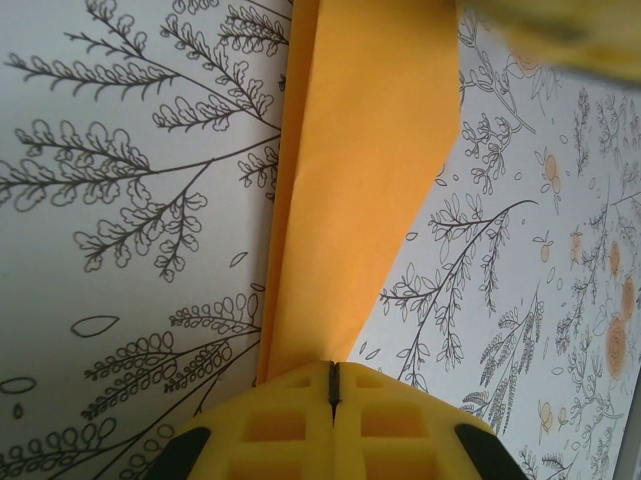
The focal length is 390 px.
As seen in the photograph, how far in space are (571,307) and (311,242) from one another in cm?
17.3

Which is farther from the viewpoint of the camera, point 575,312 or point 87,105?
point 575,312

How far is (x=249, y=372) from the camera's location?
0.085m

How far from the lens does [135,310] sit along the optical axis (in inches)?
2.80

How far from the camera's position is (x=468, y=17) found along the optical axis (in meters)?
0.145

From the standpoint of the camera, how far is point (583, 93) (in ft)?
0.723

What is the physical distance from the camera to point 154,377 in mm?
73

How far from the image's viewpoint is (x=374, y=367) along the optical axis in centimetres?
10.9

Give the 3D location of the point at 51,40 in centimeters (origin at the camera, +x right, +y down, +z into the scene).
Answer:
(-4.5, -3.3, 6.4)

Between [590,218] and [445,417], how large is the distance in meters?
0.210

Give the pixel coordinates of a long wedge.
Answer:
(361, 180)

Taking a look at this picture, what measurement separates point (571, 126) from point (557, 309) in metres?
0.099

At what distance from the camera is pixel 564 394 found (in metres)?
0.193

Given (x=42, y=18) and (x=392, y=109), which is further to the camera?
(x=392, y=109)

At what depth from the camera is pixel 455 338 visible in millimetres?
134

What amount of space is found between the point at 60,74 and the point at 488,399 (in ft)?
0.529

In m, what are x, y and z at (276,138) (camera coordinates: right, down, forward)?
(-0.011, -0.024, 0.091)

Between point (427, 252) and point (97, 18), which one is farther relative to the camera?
point (427, 252)
